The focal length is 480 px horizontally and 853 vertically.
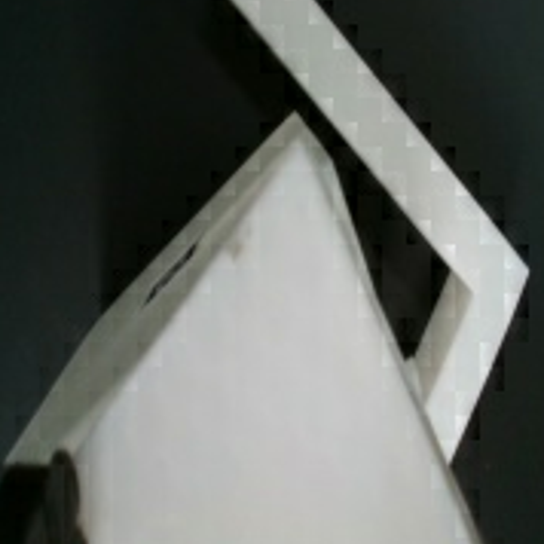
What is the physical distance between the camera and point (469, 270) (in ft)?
0.75

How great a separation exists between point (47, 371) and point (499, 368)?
0.803ft

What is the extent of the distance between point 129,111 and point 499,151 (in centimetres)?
19.3

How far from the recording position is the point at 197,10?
0.790 ft

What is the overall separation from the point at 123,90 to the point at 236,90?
57 millimetres

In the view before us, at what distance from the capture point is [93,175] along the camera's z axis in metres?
0.25

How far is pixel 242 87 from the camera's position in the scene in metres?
0.24

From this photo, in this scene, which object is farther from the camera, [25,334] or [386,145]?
[25,334]

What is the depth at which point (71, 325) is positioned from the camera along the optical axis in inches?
10.22

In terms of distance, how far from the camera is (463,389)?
0.23 meters

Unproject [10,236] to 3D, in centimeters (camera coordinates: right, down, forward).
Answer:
(-13.4, -1.0, 25.4)

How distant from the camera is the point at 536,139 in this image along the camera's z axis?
250 millimetres

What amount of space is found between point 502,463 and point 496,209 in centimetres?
8.2

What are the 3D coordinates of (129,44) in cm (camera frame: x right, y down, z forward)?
(-7.1, -6.4, 24.3)

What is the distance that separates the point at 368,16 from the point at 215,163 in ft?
0.29

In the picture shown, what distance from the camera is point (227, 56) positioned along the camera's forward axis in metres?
0.24

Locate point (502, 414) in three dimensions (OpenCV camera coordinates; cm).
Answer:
(12.9, 4.5, 26.8)

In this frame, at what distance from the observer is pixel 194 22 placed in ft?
0.79

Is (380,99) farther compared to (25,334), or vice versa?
(25,334)
